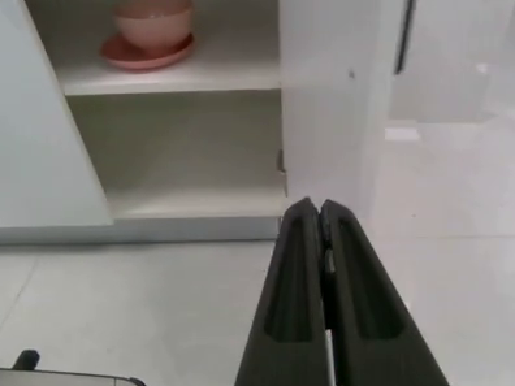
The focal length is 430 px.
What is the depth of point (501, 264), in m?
0.936
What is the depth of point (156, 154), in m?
1.013
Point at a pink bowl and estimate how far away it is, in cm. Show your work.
Position in the image: (154, 20)
Opposite edges: (117, 25), (191, 25)
Apparent size = 191 - 117 = 74 px
Actual size ~ 12.6 cm
Distance = focal length * actual size / apparent size = 430 * 12.6 / 74 = 73.2 cm
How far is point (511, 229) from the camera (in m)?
1.008
